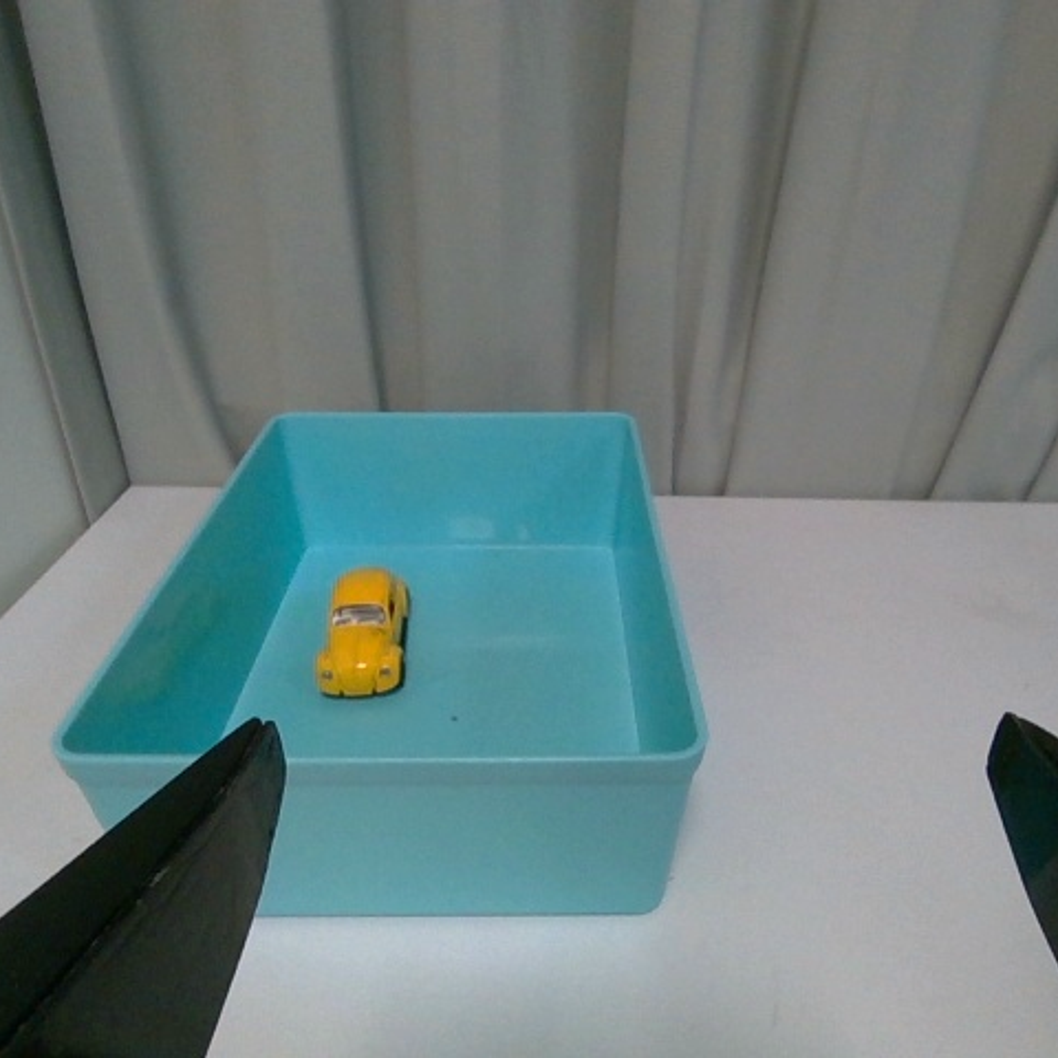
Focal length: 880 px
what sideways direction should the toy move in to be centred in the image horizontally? right
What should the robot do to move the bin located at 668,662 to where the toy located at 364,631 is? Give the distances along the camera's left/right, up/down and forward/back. 14.8 cm left, 0.1 cm up, 11.3 cm forward
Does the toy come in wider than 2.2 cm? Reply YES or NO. YES
